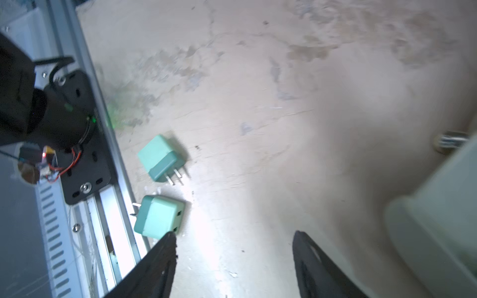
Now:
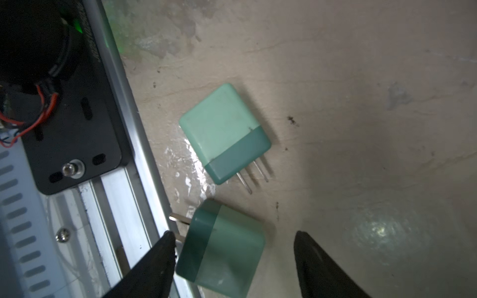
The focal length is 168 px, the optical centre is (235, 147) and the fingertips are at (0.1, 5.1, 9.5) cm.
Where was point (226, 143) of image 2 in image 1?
[156, 161]
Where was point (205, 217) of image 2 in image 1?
[148, 198]
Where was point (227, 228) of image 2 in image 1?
[158, 203]
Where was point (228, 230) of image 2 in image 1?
[159, 203]
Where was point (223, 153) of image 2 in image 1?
[155, 165]
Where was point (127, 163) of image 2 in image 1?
[114, 183]
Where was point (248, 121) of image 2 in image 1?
[166, 149]
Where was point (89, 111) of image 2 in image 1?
[95, 158]
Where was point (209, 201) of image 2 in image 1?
[155, 195]
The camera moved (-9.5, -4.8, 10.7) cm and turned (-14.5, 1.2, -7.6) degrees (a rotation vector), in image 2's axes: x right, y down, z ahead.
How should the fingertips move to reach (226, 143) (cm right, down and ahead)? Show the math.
Same point in image 1: (156, 161)
Lens distortion: small
Corrected for the turn = (156, 161) rotated by (14.5, -1.2, 7.6) degrees = (152, 107)
Disparity in x = 152 - 226 = -74 px
Pixels from centre = 152 - 235 = -83 px
Depth = (focal length * move right - pixels from centre * move ahead) / disparity = (168 * (-9.5) - (-83) * 10.7) / (-74) = (-1596 - (-888.1)) / (-74) = -707.9 / (-74) = 9.6 cm
Right of the camera = (x - centre x) * depth / focal length = (226 - 235) * 9.6 / 168 = -0.5 cm
Down from the camera = (y - centre y) * depth / focal length = (143 - 147) * 9.6 / 168 = -0.2 cm
From the fingertips = (right, down, depth) - fingertips = (-0.5, -0.2, 9.6) - (0.1, 5.1, 9.5) = (-0.6, -5.3, 0.1) cm
Between the fingers? no
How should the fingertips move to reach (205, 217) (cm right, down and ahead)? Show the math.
Same point in image 1: (148, 198)
Lens distortion: small
Corrected for the turn = (148, 198) rotated by (14.5, -1.2, 7.6) degrees = (143, 143)
Disparity in y = 143 - 217 = -74 px
Pixels from centre = 143 - 147 = -4 px
Depth = (focal length * move down - pixels from centre * move ahead) / disparity = (168 * (-4.8) - (-4) * 10.7) / (-74) = (-806.4 - (-42.8)) / (-74) = -763.6 / (-74) = 10.3 cm
Right of the camera ≈ -1.8 cm
Down from the camera ≈ 4.0 cm
From the fingertips = (right, down, depth) - fingertips = (-1.8, 4.0, 10.3) - (0.1, 5.1, 9.5) = (-1.9, -1.1, 0.8) cm
Between the fingers? maybe
